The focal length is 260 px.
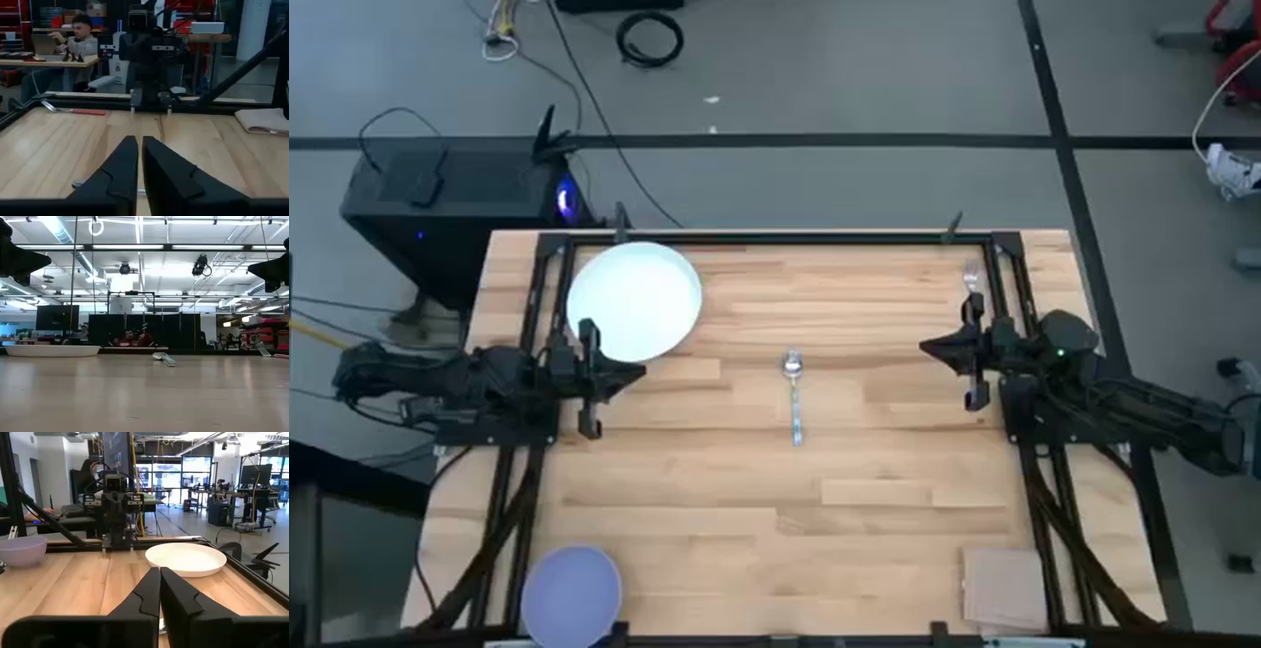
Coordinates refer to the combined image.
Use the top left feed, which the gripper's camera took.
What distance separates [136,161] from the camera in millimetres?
81

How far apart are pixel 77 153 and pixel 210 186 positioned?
470 mm

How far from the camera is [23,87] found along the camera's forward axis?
266.8 centimetres

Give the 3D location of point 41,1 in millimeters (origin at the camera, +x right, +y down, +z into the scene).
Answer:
(-1801, -1885, 4294)

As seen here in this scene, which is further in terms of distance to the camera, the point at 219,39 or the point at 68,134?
the point at 219,39

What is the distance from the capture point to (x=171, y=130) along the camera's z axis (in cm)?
63.6

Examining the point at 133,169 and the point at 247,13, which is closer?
the point at 133,169

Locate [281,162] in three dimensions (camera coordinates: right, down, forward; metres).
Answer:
(0.260, 0.104, 0.515)

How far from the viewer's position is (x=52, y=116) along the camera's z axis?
697 millimetres

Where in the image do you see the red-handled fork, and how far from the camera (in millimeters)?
(73,110), 754 millimeters

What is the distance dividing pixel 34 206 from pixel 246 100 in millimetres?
902

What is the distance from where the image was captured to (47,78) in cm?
264.4

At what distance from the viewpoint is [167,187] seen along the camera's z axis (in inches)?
2.89

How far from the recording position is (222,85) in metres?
0.753

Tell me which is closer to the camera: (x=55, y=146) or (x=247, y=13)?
(x=55, y=146)

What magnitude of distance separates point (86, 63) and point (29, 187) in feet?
5.675

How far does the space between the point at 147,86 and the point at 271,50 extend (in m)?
0.349

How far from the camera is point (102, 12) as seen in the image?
13.338 feet
